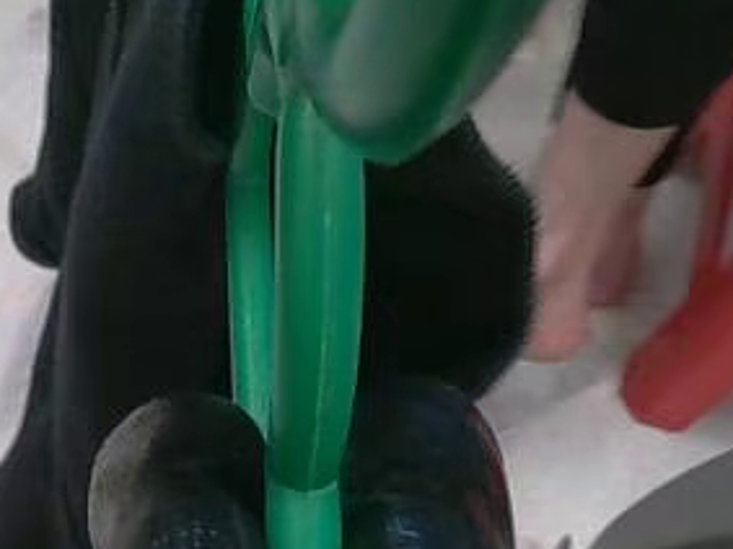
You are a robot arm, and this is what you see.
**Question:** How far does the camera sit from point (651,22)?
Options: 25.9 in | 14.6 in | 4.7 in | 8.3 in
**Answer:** 25.9 in

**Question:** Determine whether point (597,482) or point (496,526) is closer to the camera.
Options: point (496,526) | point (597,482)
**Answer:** point (496,526)

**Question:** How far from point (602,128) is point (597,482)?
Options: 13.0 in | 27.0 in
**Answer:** 13.0 in

